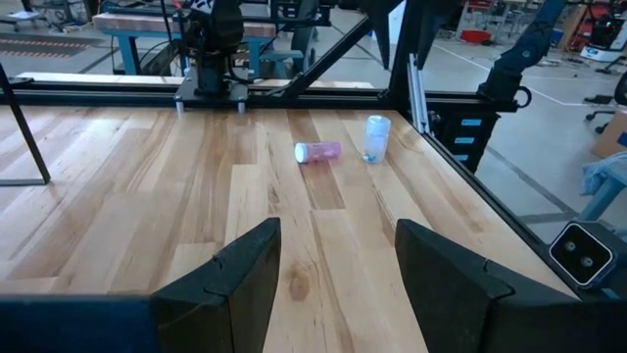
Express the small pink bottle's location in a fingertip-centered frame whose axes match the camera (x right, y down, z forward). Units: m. (-0.003, -0.058, 0.336)
